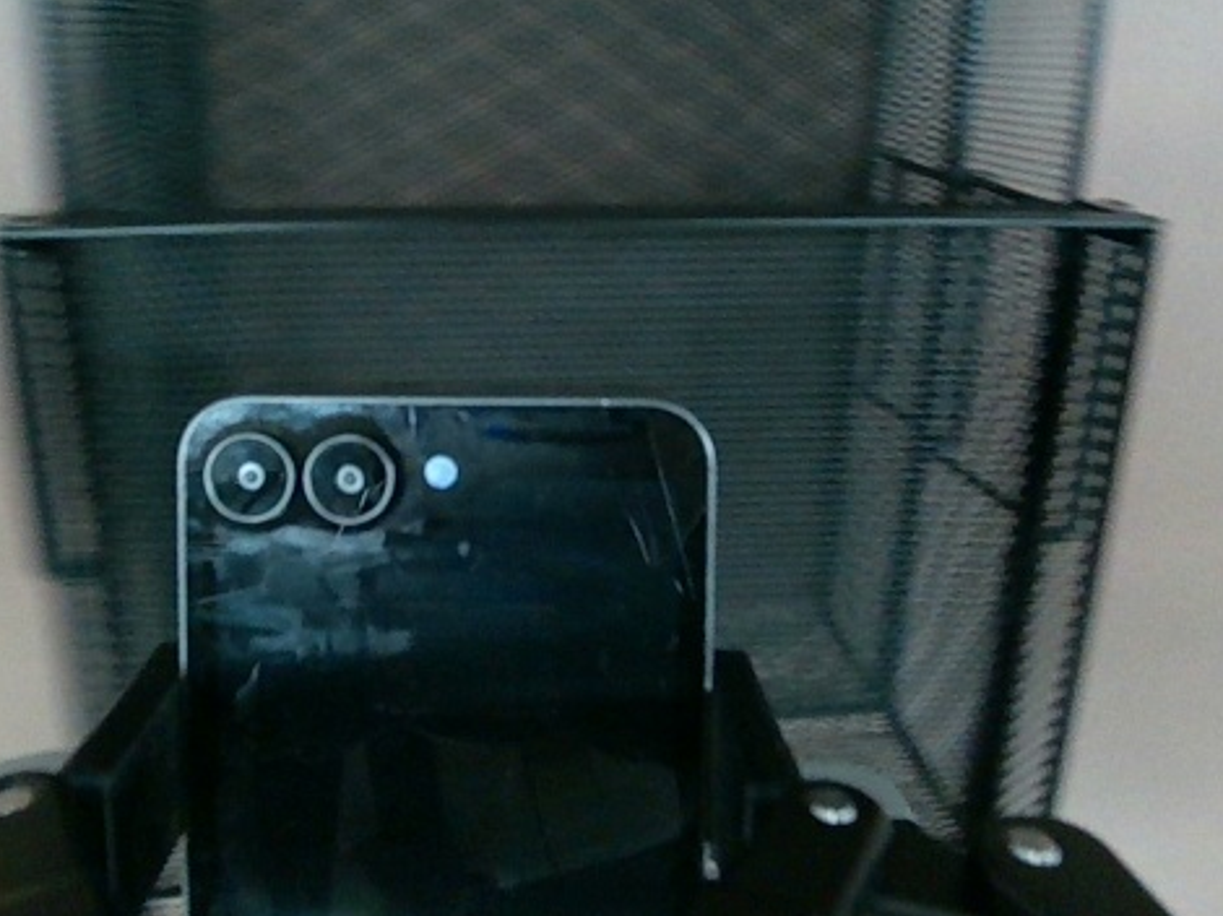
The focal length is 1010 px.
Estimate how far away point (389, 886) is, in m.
0.143
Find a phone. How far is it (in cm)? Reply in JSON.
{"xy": [448, 597], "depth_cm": 14.3}
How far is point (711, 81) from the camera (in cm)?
35.3
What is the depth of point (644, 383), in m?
0.380
